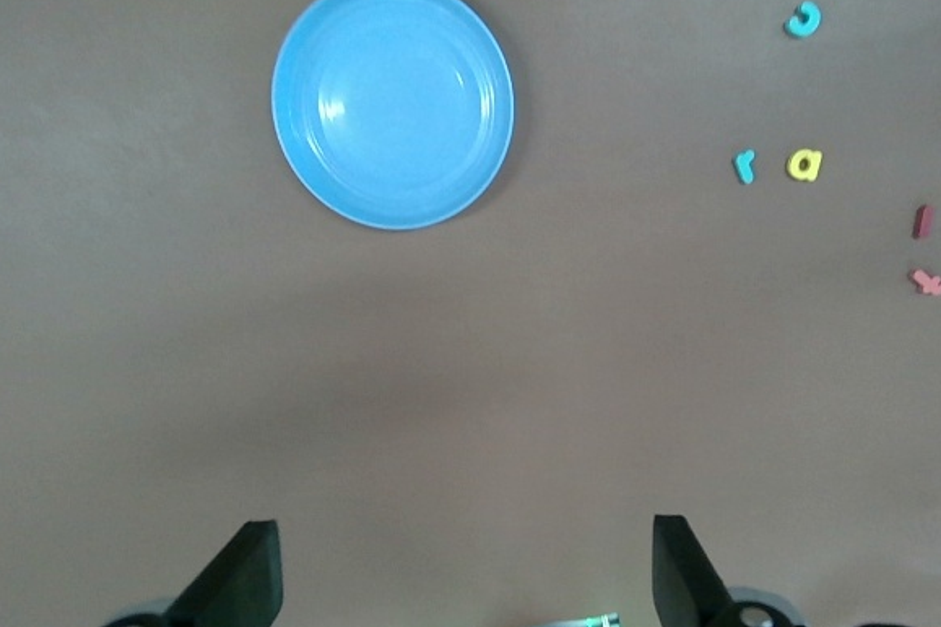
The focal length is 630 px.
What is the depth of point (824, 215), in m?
0.551
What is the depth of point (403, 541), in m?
0.642
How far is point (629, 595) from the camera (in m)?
0.657
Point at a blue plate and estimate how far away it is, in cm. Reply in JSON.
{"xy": [392, 99], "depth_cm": 52.4}
